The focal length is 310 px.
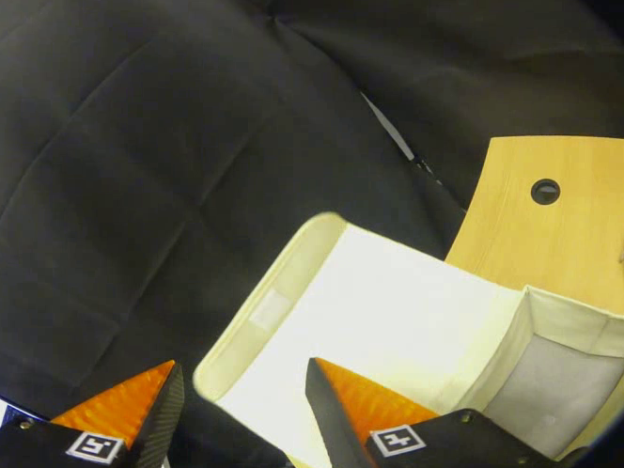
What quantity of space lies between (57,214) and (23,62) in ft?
1.571

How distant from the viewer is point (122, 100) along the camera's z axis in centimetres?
52.5

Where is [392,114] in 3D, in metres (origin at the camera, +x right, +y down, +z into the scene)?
(0.241, -0.378, 0.788)

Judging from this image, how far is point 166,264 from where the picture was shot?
618 millimetres

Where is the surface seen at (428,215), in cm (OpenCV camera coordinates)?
(33.9, -6.1, 85.0)

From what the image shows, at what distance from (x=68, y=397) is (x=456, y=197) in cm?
128.7

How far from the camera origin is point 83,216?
0.514 m

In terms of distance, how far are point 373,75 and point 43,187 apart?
840 millimetres

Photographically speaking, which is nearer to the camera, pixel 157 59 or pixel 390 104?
pixel 157 59

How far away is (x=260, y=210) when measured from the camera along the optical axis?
27.83 inches

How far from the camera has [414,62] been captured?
0.563 meters

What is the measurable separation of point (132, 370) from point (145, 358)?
0.055 meters

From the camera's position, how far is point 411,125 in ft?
2.564

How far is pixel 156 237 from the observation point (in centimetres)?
60.2

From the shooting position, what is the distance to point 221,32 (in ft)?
1.966

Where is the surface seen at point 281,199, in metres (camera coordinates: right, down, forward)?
(-0.071, -0.094, 0.727)

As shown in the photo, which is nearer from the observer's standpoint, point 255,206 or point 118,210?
point 118,210

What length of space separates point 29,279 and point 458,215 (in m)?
1.161

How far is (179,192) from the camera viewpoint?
0.617 m

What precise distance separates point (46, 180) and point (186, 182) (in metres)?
0.321
